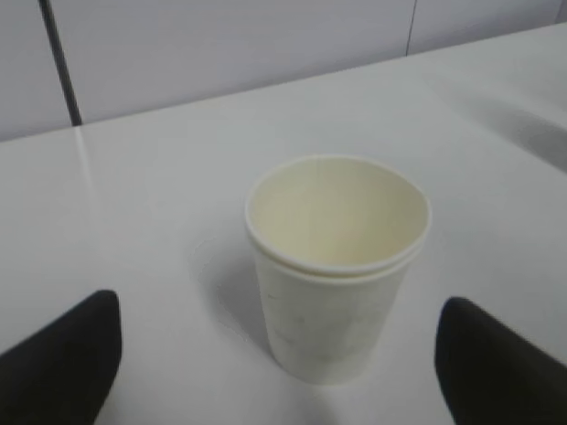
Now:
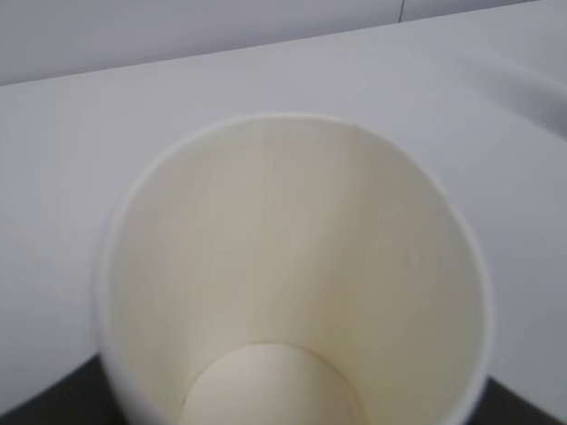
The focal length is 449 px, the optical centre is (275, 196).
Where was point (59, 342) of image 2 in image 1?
[191, 286]
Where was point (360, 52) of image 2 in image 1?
[373, 84]
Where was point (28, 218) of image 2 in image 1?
[153, 215]
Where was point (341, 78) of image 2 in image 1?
[358, 107]
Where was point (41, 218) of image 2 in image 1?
[161, 215]
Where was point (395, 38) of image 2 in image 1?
[401, 70]
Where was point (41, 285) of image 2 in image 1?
[172, 255]
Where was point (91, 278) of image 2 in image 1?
[202, 251]
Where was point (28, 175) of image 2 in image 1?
[145, 187]
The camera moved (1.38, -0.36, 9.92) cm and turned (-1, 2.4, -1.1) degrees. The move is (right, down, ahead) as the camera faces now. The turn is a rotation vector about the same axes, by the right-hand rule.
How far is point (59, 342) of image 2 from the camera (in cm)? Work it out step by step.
Match in image 1: (191, 286)
Lens distortion: small
With the camera's turn undone = (191, 286) rotated by (1, -2.4, 1.1) degrees = (170, 277)
Disparity in x = 170 - 59 = 111 px
Pixels from centre = 170 - 275 = -105 px
Depth = (focal length * move right - pixels from centre * move ahead) / disparity = (449 * 1.38 - (-105) * 9.92) / 111 = (619.62 - (-1041.6)) / 111 = 1661.22 / 111 = 15.0 cm
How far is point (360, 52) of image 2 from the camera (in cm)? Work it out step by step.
Match in image 1: (373, 84)
Lens distortion: small
With the camera's turn undone = (373, 84) rotated by (1, -2.4, 1.1) degrees = (356, 78)
Disparity in y = 78 - 52 = 26 px
Pixels from centre = 78 - 196 = -118 px
Depth = (focal length * move down - pixels from centre * move ahead) / disparity = (449 * (-0.36) - (-118) * 9.92) / 26 = (-161.64 - (-1170.56)) / 26 = 1008.92 / 26 = 38.8 cm
